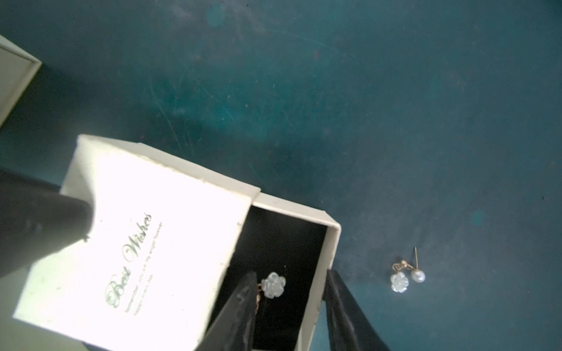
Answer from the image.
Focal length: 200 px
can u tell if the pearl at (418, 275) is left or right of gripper right
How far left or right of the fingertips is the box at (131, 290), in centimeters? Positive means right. -7
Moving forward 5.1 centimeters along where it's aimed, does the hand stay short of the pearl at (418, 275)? nope
